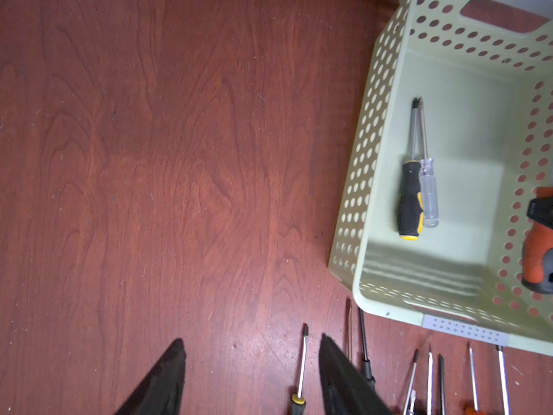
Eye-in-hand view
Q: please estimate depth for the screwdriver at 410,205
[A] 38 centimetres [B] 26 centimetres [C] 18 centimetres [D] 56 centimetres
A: B
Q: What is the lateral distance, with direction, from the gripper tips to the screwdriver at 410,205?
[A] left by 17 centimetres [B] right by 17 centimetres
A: B
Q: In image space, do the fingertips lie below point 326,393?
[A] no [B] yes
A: A
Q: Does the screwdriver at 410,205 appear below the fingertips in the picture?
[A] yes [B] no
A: B
